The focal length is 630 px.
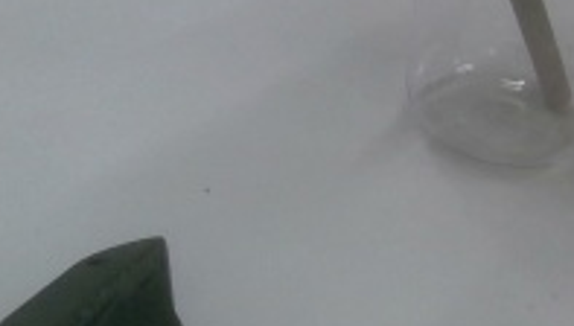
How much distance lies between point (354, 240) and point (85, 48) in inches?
5.56

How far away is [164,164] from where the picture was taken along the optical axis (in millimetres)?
213

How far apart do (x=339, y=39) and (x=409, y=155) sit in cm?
7.7

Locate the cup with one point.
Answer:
(540, 53)

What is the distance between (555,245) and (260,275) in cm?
8.8

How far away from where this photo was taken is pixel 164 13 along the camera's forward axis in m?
0.29

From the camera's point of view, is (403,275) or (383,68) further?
(383,68)

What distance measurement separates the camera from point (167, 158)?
0.22 meters

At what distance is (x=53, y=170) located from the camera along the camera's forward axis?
0.21 meters

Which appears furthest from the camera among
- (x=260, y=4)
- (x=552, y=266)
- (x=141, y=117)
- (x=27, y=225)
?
(x=260, y=4)

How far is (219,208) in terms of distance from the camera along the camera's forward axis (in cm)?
19.8

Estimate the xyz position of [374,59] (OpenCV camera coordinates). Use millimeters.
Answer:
(36, -41, 257)

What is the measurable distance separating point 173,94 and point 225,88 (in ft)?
0.06

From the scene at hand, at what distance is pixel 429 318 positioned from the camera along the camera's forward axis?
0.16 m

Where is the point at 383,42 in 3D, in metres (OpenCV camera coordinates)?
(0.041, -0.050, 0.267)

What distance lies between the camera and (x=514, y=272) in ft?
0.57

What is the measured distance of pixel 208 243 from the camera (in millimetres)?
188

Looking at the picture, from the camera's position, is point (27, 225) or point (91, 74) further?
point (91, 74)
